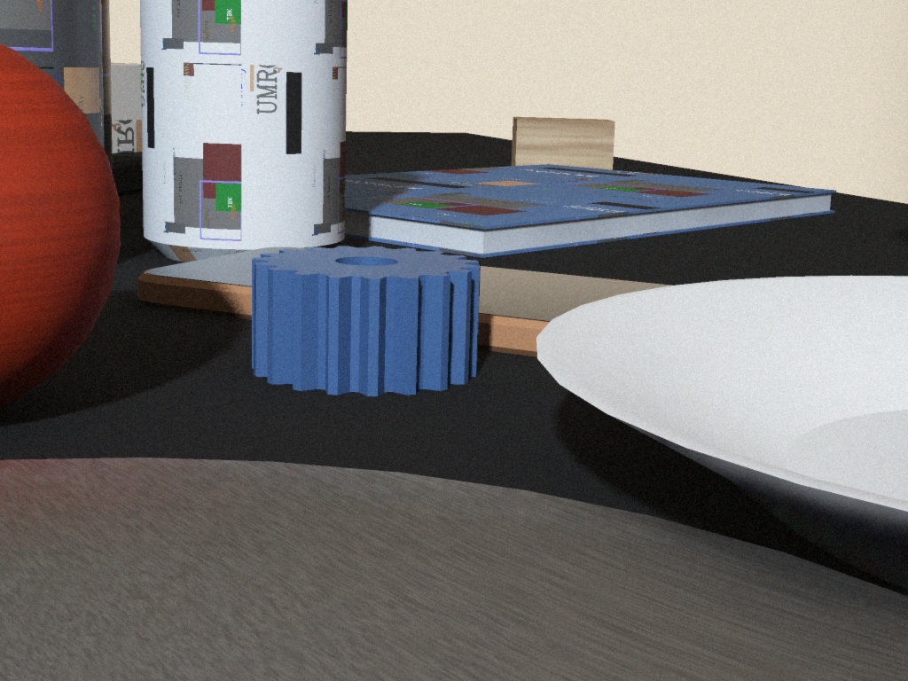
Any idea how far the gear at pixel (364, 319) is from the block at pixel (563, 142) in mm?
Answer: Estimated: 523 mm.
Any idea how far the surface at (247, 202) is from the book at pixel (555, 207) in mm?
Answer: Estimated: 148 mm.
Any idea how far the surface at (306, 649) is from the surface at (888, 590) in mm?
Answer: Estimated: 56 mm.
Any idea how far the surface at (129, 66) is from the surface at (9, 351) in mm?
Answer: Estimated: 681 mm.
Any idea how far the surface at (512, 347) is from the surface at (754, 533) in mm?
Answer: Estimated: 117 mm.
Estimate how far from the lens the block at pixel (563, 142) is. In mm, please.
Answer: 764 mm from the camera.
